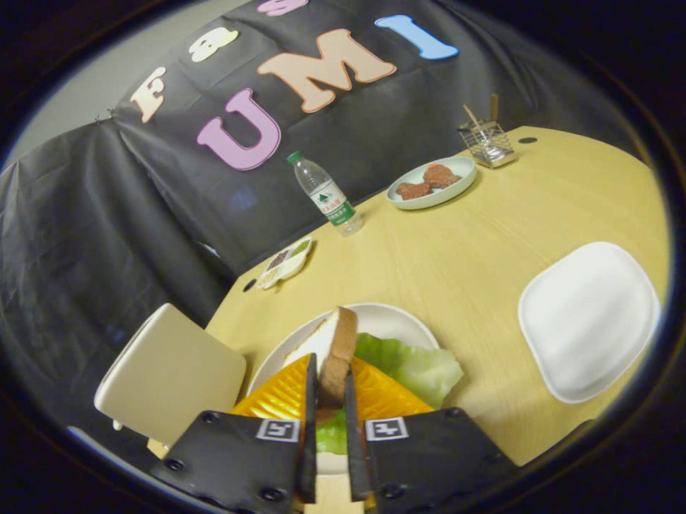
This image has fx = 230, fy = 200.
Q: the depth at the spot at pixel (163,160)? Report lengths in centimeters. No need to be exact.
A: 76 cm.
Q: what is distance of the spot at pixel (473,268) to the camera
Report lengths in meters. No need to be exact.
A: 0.25 m.
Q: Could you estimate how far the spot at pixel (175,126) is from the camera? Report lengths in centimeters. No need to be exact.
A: 67 cm.
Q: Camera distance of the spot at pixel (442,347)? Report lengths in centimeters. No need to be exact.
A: 19 cm.
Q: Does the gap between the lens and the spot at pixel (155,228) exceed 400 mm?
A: Yes.
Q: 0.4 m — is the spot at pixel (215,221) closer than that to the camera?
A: No.
